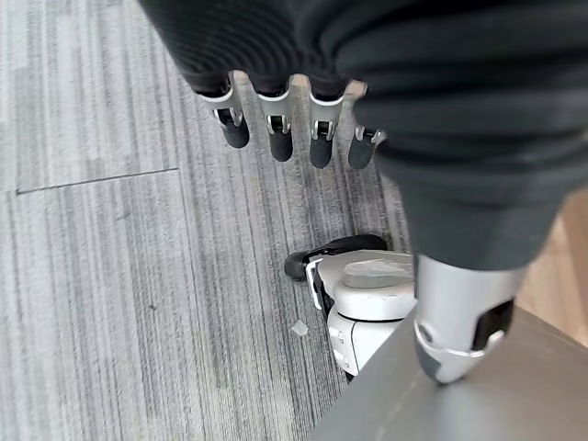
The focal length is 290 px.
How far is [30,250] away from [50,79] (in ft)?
1.120

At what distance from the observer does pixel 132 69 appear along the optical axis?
1.851 feet

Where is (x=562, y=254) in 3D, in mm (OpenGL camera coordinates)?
(410, -28, -450)

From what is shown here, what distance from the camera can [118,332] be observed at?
0.530 m

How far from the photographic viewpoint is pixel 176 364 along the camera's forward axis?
523mm

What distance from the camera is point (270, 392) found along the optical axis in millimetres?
514

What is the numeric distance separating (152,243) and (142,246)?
0.065 ft

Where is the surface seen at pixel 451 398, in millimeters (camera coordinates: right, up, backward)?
(44, -47, -83)

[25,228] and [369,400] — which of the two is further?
[25,228]

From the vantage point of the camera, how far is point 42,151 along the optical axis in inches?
21.97

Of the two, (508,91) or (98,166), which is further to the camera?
(98,166)

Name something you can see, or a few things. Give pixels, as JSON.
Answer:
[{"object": "grey carpet", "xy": [91, 275]}]

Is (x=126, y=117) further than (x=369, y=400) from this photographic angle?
Yes

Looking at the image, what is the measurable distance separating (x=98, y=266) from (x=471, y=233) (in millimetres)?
637

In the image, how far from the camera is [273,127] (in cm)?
18.1

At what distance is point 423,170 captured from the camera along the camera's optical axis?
0.177 ft

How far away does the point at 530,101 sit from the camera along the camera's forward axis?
0.138 ft

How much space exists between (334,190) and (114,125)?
0.445 metres
